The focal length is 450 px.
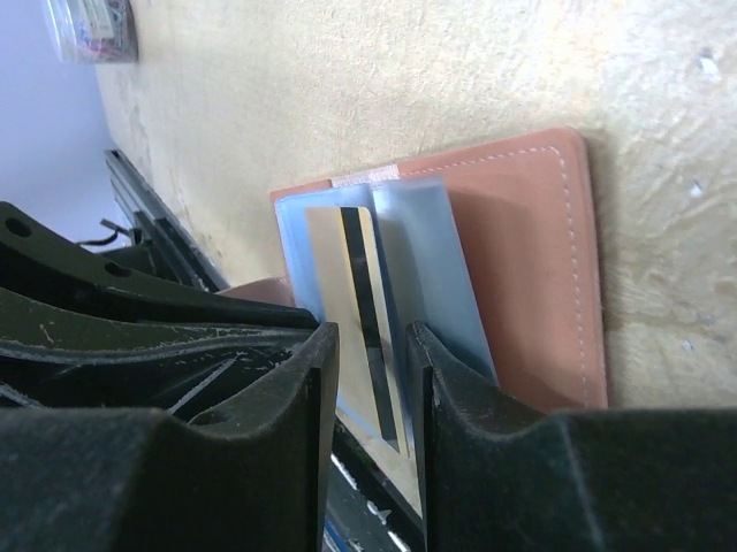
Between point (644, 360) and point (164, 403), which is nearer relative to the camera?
point (644, 360)

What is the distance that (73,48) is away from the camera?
346 mm

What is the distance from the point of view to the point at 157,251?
458mm

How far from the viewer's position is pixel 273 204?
224 mm

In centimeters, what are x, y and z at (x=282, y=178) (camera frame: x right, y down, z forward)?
(-4.3, -4.8, 20.9)

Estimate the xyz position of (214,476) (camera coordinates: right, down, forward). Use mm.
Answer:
(-16, 20, 45)

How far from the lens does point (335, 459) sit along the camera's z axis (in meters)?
0.239

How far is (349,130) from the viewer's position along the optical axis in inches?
6.17

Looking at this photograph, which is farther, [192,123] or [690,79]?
[192,123]

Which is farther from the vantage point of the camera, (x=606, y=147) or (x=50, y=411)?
(x=606, y=147)

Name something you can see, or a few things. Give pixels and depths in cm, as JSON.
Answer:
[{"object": "gold card", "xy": [328, 265], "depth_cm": 16.7}]

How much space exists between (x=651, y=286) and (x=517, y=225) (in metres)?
0.031

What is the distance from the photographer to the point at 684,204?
0.260 ft

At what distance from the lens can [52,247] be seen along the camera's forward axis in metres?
0.153

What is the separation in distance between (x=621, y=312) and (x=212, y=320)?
5.57 inches

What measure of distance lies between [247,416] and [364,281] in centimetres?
8.1

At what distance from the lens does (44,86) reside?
0.579m

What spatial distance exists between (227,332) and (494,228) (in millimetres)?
105
